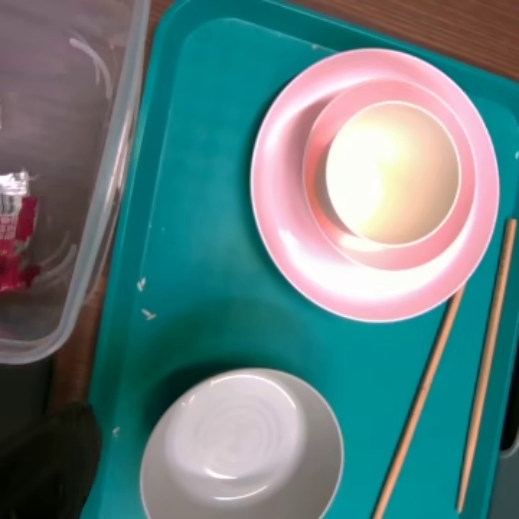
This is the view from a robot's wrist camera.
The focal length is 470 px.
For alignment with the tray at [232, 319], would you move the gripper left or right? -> left
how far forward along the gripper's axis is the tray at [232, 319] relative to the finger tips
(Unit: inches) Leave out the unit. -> 7.7
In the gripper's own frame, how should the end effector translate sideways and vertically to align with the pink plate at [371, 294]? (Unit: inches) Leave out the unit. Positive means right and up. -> +1.3, -3.8
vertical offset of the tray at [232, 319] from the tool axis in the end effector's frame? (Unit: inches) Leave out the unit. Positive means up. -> -4.0
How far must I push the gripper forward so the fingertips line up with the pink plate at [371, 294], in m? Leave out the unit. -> 0.219
